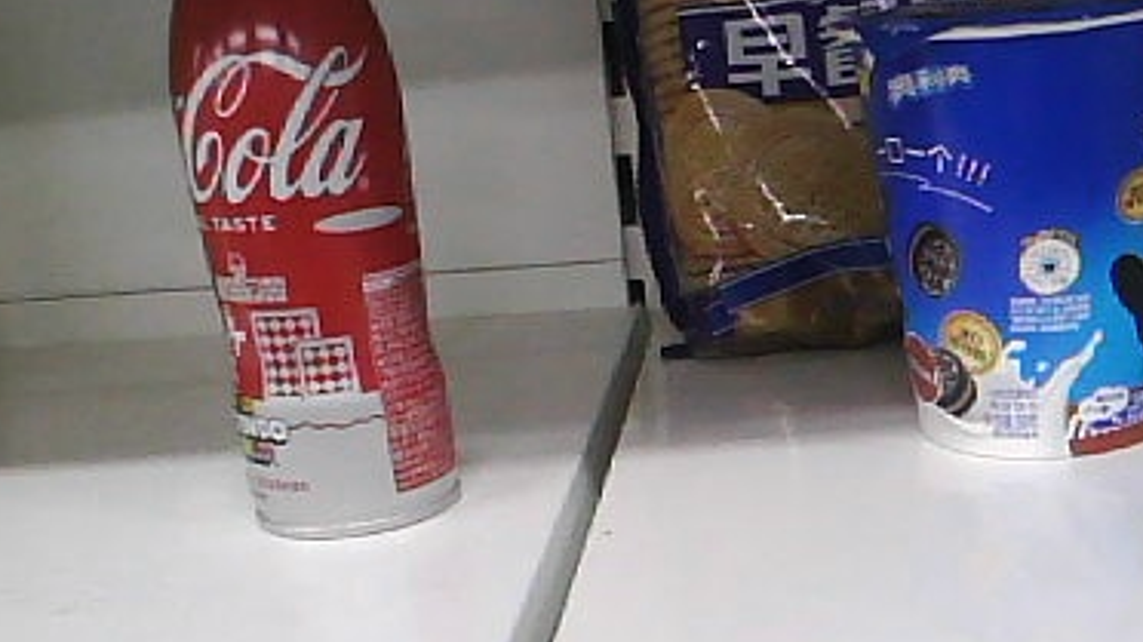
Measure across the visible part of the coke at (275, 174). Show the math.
Physical span ≈ 4.9 cm
Edges: (193, 188), (408, 152)
Span in pixels = √((408 - 193)² + (188 - 152)²) = 218 px
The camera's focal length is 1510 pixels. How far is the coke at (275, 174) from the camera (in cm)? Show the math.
Distance from the camera = focal length · physical span / span in pixels = 1510 · 4.9 / 218 = 33.9 cm
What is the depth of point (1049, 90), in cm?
34.2
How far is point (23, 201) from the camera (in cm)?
60.6
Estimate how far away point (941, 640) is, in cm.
28.9
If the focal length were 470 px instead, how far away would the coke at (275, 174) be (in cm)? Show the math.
Distance from the camera = focal length · physical span / span in pixels = 470 · 4.9 / 218 = 10.6 cm
